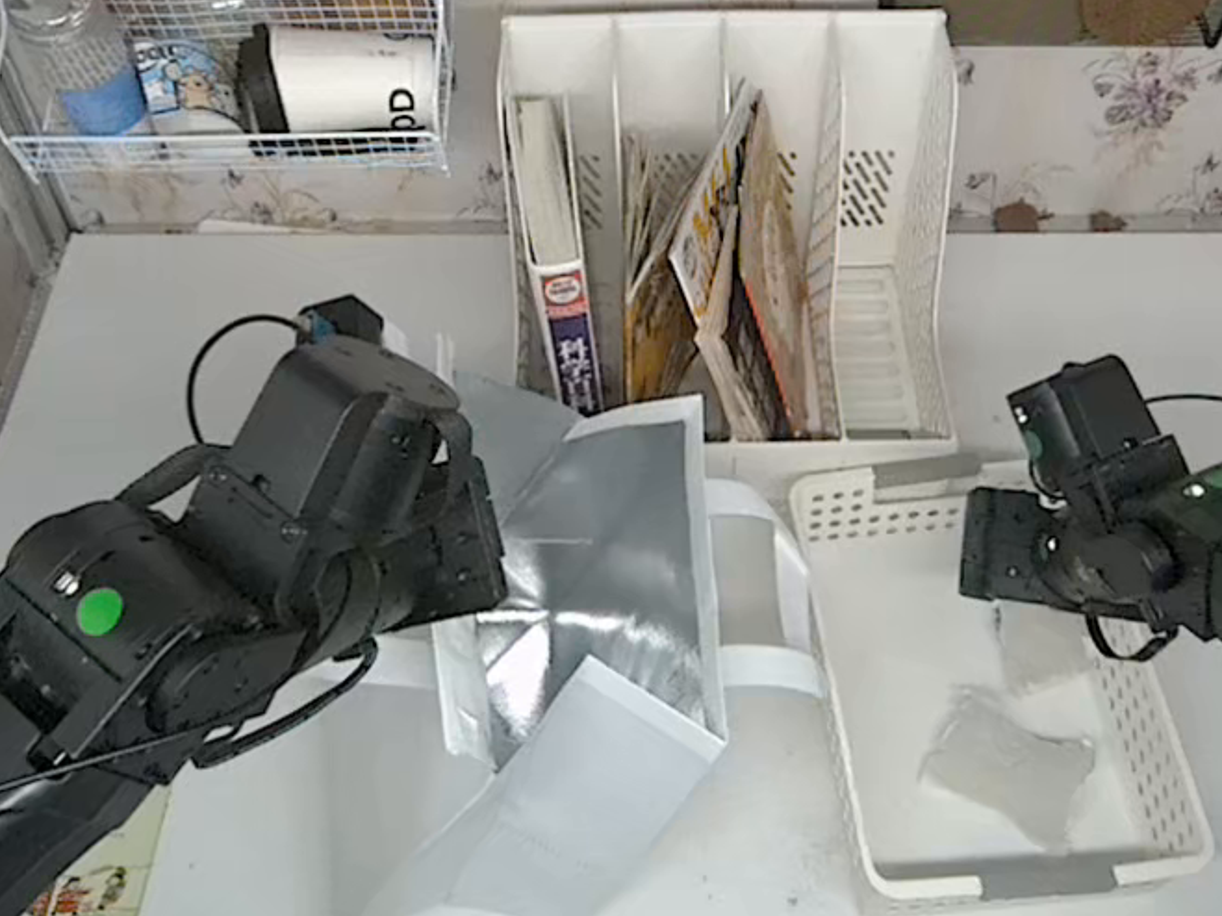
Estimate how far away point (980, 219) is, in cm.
127.2
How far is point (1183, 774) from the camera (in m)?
0.825
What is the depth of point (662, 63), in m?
1.017
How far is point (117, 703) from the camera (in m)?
0.404
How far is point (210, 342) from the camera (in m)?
0.551
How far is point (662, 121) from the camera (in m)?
1.037
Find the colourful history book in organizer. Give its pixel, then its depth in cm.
(770, 366), 95.5 cm
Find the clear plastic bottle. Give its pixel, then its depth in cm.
(86, 67), 92.9 cm
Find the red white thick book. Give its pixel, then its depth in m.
(560, 271), 0.864 m
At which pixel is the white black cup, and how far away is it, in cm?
(290, 78), 95.8 cm
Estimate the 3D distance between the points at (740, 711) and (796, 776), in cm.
7.6
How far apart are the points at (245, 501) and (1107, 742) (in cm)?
66.5
